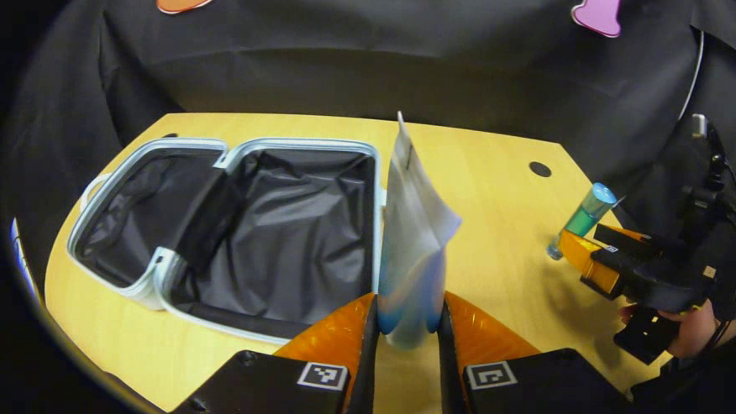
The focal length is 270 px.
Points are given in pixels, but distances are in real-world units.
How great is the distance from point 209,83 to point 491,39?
0.634 metres

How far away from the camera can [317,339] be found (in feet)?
0.319

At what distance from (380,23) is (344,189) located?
35.6 centimetres

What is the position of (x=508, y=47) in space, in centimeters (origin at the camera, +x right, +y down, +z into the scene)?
(27.0, -36.3, 38.6)

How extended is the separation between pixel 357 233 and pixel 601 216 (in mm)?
318

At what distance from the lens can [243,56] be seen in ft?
1.440

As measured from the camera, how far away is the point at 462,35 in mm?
386

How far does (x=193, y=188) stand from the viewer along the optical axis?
30.0 cm

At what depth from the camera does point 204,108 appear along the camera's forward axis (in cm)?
54.3

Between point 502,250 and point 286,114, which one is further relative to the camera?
point 286,114

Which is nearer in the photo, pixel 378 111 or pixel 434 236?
pixel 434 236

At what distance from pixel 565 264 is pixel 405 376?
0.294 m

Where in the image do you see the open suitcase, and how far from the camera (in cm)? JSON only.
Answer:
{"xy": [297, 144], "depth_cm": 37.8}

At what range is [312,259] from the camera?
31.5 centimetres

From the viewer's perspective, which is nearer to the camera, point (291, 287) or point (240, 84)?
point (291, 287)

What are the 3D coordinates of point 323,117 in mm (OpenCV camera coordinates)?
(-105, -225, 564)

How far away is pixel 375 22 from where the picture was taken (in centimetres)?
38.2

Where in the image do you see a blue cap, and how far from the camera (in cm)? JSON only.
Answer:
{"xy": [582, 219], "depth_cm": 25.8}

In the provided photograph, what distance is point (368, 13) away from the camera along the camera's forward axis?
36.8cm

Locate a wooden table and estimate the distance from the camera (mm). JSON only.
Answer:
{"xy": [491, 154], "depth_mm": 504}
